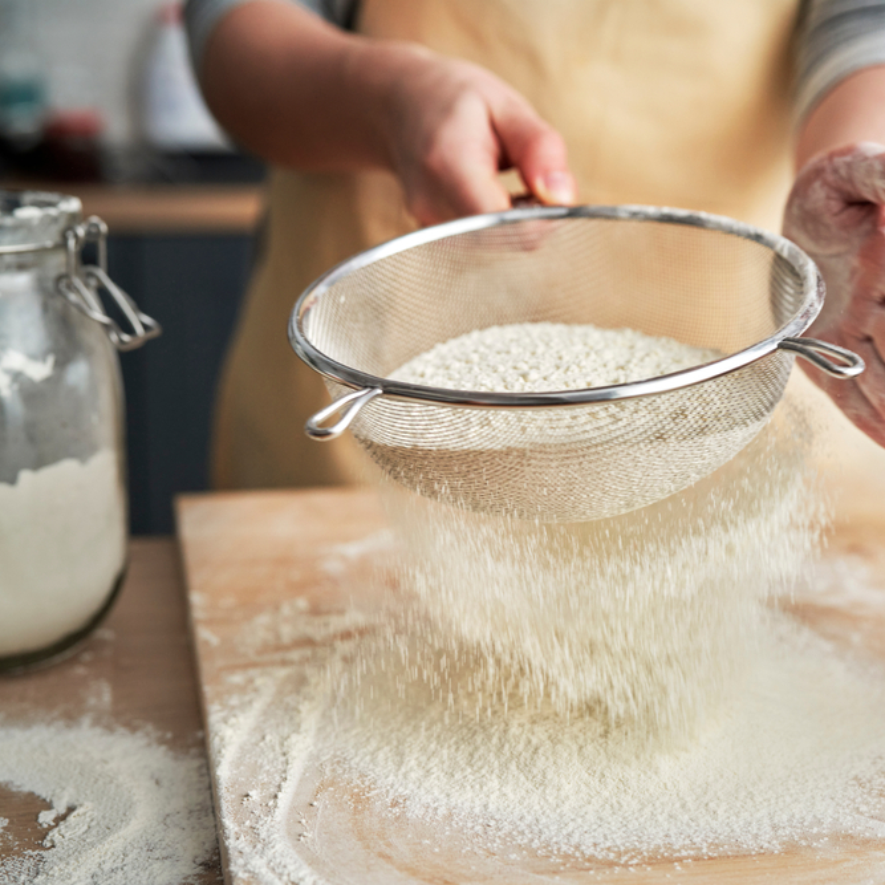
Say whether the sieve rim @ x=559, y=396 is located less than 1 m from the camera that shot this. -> Yep.
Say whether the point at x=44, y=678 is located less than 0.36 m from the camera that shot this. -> Nope.
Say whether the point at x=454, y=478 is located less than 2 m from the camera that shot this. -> Yep.
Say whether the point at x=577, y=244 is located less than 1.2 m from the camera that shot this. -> Yep.
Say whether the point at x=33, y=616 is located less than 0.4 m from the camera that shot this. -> Nope.
